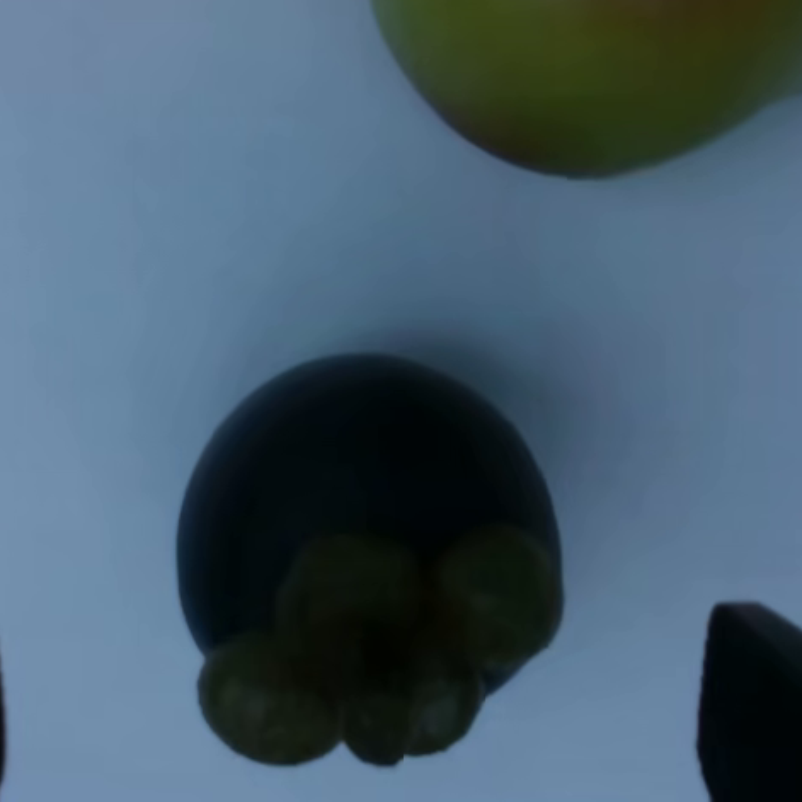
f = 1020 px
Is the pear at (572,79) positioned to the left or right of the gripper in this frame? That's right.
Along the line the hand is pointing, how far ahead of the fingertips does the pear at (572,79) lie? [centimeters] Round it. 4cm in the pointing direction.
